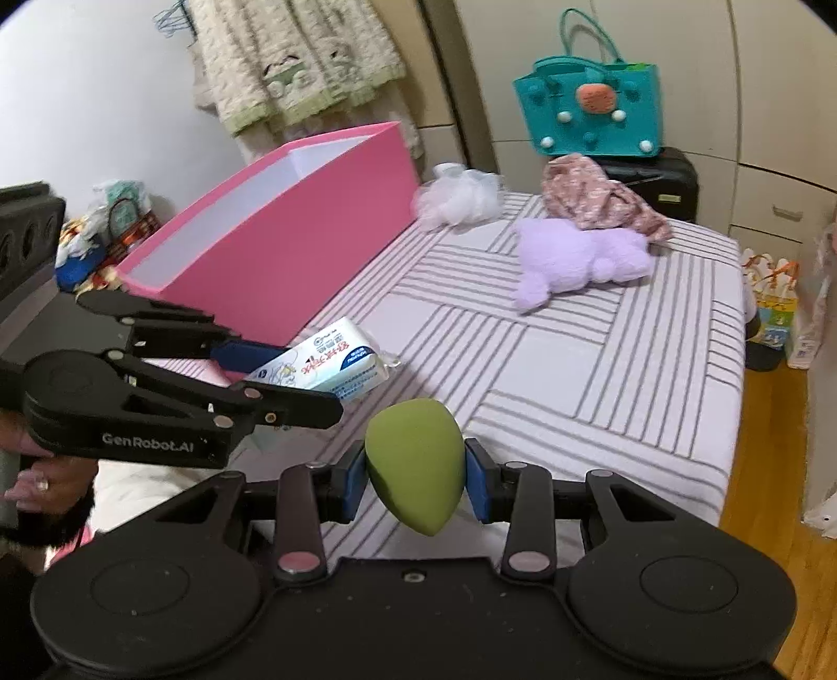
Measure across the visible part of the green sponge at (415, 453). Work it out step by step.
Physical size ≈ 5.0 cm
Endpoints: (407, 401), (429, 535)
Size in pixels = √((429 - 407)² + (535 - 401)²) = 136 px
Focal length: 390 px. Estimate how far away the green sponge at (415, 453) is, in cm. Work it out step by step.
Distance from the camera = focal length · physical size / size in pixels = 390 · 5.0 / 136 = 14.3 cm
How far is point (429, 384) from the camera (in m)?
0.241
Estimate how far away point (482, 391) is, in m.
0.227
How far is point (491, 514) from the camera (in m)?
0.102
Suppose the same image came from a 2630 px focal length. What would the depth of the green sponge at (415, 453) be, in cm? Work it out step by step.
Distance from the camera = focal length · physical size / size in pixels = 2630 · 5.0 / 136 = 96.7 cm
